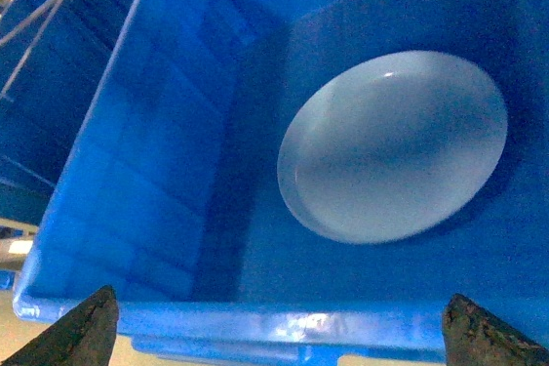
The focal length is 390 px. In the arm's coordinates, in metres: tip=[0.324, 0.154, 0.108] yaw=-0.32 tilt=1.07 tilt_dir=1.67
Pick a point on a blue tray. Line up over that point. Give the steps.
Blue tray: at (315, 272)
Where the gripper would land: (355, 323)
Offset right in the image ≈ -0.096 m
Offset up in the image ≈ 0.067 m
Image right, in the arm's axes = (cos(yaw), sin(yaw)) = (cos(-0.32), sin(-0.32)) = (0.949, -0.315)
Image up, in the arm's axes = (-sin(yaw), cos(yaw)) = (0.315, 0.949)
Move = offset right × image right + offset up × image up = -0.096 × (0.949, -0.315) + 0.067 × (0.315, 0.949) = (-0.070, 0.094) m
Target = tip + move = (0.324, 0.154) + (-0.070, 0.094) = (0.254, 0.248) m
Distance to move = √((-0.070)² + 0.094²) = 0.117 m
Lined up before the move (within 0.02 m)? 0.117 ≥ 0.02, so no
